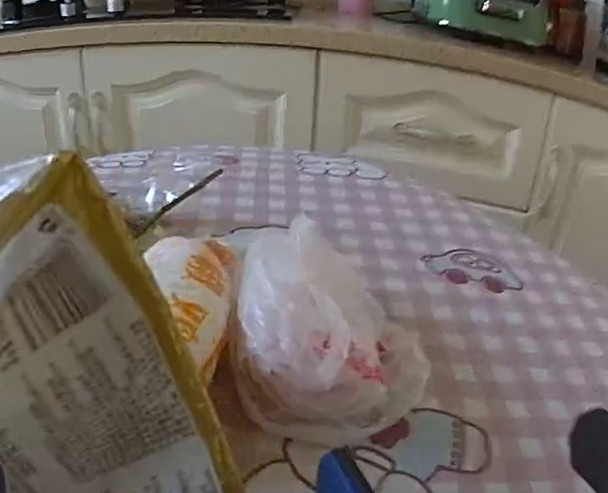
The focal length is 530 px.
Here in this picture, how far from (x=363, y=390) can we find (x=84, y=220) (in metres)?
0.125

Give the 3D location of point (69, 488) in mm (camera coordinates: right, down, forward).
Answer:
(-54, 58, 107)

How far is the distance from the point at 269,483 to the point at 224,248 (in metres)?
0.113

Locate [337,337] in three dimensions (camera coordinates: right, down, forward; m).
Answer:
(0.013, 0.033, 0.193)

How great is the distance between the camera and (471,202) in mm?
902

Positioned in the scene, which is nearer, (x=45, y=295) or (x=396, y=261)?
(x=45, y=295)

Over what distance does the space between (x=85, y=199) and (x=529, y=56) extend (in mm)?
975

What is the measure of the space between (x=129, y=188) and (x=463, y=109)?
61.9 cm

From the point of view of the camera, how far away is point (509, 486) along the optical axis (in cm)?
19.3

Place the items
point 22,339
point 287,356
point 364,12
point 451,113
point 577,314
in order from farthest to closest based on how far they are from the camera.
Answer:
point 364,12
point 451,113
point 577,314
point 287,356
point 22,339

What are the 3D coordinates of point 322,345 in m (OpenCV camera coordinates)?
(0.007, 0.035, 0.191)

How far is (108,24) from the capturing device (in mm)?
803

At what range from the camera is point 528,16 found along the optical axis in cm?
84.3

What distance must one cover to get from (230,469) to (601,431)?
0.100 metres

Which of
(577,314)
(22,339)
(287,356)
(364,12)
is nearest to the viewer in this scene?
(22,339)

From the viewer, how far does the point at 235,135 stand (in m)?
0.885

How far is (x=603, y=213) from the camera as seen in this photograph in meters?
0.877

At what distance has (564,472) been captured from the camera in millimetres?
202

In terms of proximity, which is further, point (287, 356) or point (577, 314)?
point (577, 314)

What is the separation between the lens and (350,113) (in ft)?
2.799

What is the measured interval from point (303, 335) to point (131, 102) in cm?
79.1

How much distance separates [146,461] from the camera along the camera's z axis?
11.0 centimetres

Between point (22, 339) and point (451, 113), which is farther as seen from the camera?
point (451, 113)
